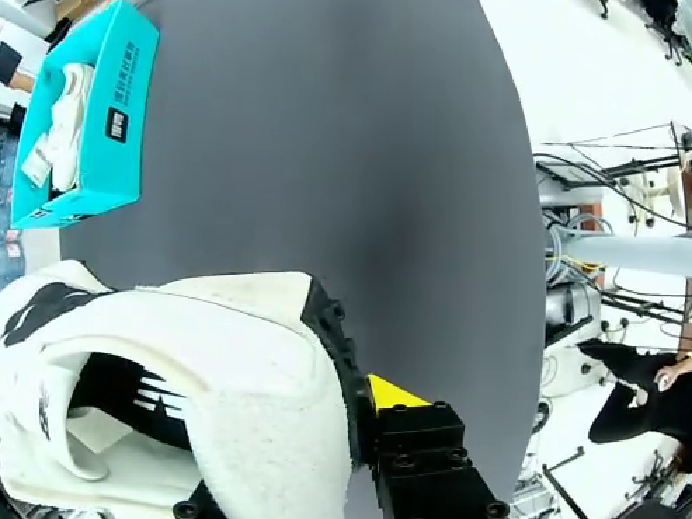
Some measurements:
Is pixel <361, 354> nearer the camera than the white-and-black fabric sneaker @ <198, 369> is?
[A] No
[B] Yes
[A]
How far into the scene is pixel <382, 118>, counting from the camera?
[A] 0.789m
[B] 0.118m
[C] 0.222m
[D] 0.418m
[D]
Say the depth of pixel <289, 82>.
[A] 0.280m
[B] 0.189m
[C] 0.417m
[C]
